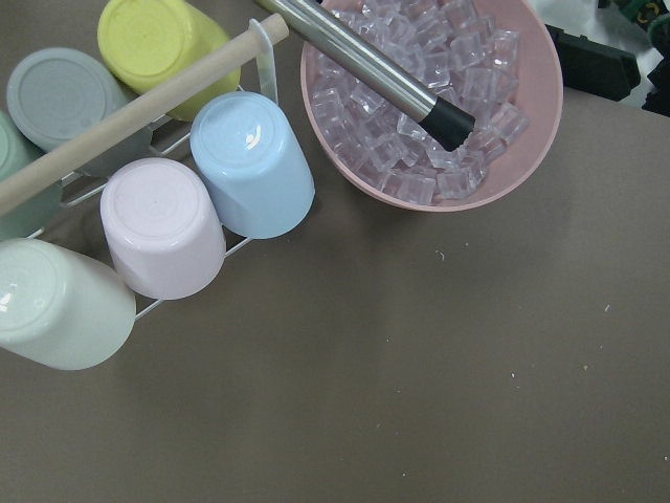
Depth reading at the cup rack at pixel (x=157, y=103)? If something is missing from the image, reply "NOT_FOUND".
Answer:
25.9 centimetres, roughly.
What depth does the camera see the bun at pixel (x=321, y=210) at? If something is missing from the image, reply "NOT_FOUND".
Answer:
NOT_FOUND
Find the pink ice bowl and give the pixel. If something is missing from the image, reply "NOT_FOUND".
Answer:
(x=536, y=105)
